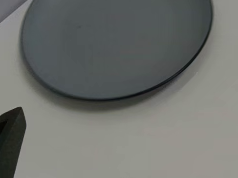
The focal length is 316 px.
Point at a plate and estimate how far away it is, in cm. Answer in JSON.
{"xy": [115, 24], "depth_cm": 38.7}
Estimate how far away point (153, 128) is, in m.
0.32
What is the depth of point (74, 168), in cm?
31.9
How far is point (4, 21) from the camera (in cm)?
43.4
